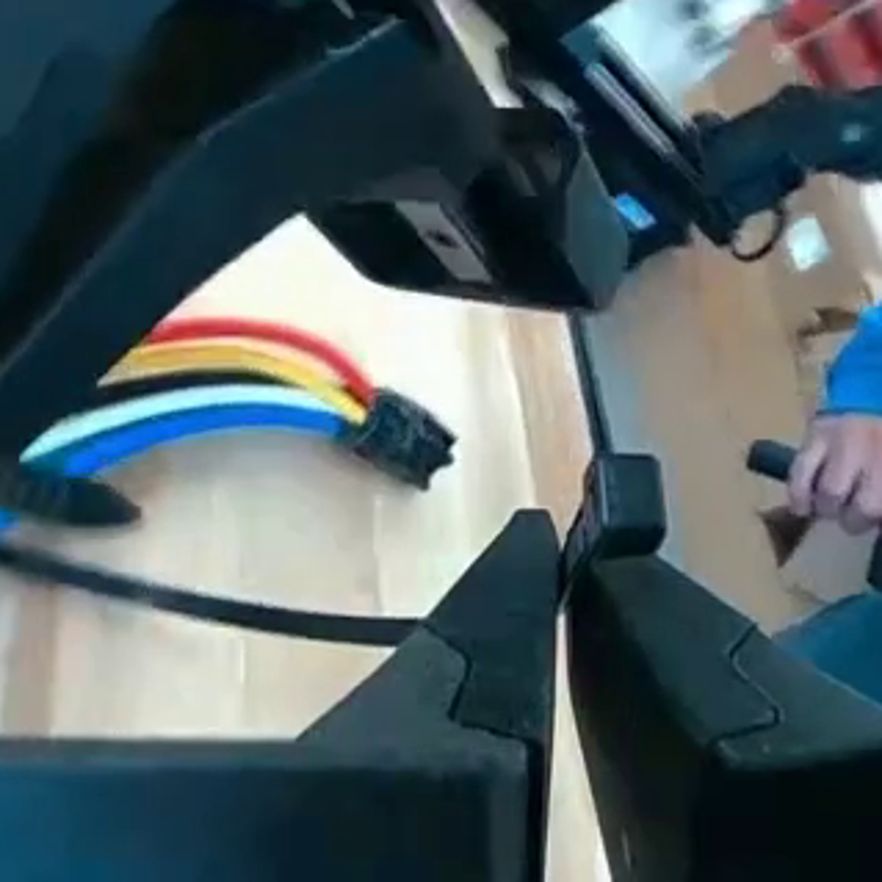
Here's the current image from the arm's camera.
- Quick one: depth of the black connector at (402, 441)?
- 250 mm
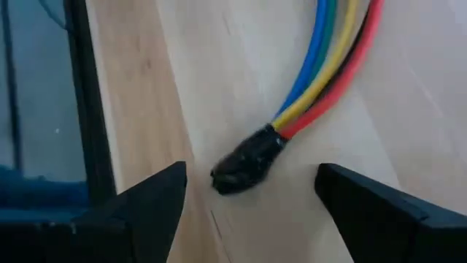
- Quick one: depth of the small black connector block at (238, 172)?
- 103 mm
